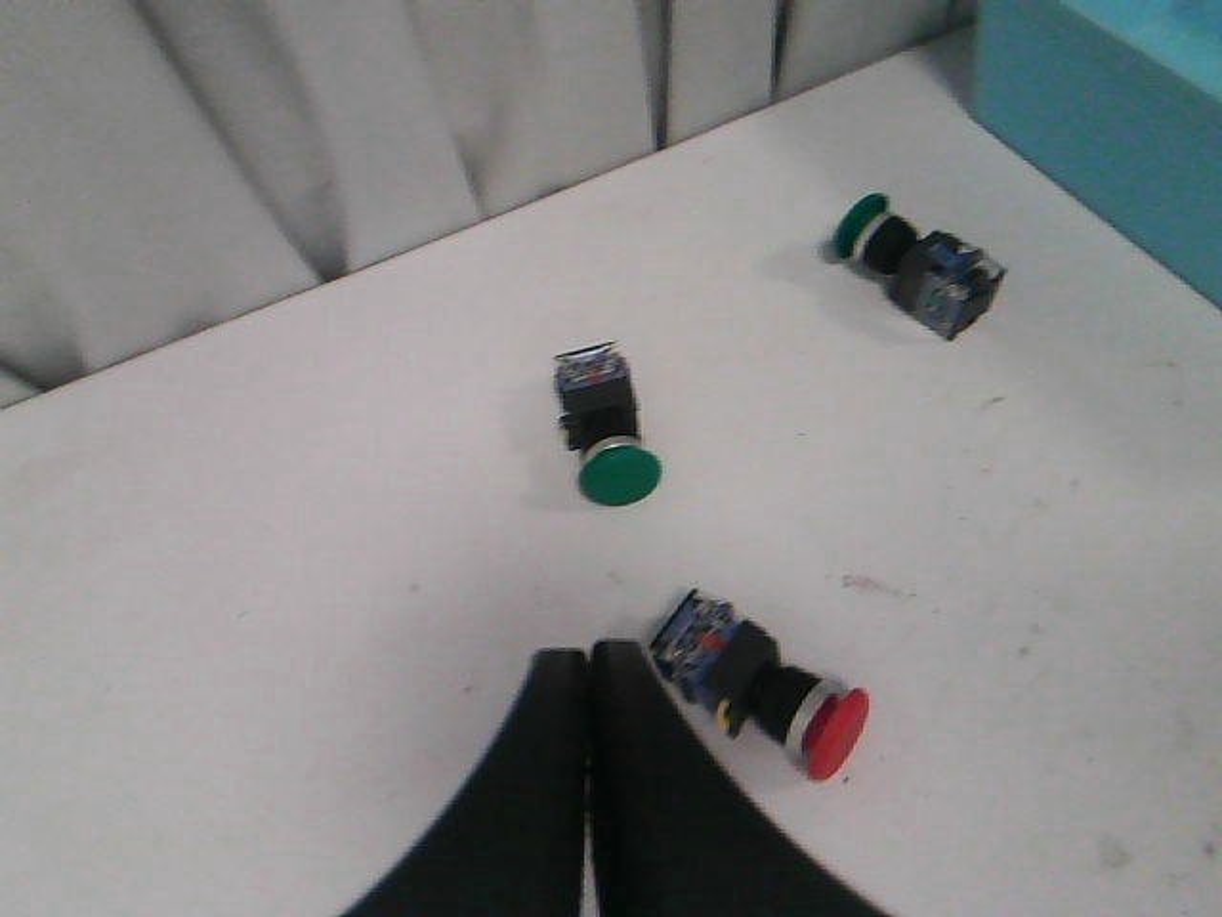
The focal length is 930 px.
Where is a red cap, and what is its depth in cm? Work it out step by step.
Pixel: (833, 730)
Opposite edges: (811, 775), (854, 690)
Span in the image = sqrt((854 - 811)^2 + (775 - 690)^2) = 95 px
Physical span: about 3.5 cm
Depth = focal length * physical span / span in the image = 930 * 3.5 / 95 = 34.3 cm
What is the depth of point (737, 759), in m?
0.369
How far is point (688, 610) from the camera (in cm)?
34.4
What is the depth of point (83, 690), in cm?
41.7
